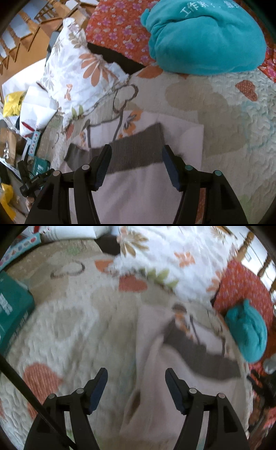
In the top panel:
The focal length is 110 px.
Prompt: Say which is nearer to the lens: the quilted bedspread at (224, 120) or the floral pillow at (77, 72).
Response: quilted bedspread

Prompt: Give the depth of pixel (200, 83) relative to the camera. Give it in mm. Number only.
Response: 194

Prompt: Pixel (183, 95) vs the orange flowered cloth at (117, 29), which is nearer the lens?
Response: pixel (183, 95)

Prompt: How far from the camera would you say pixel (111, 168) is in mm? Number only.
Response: 200

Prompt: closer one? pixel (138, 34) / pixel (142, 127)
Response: pixel (142, 127)

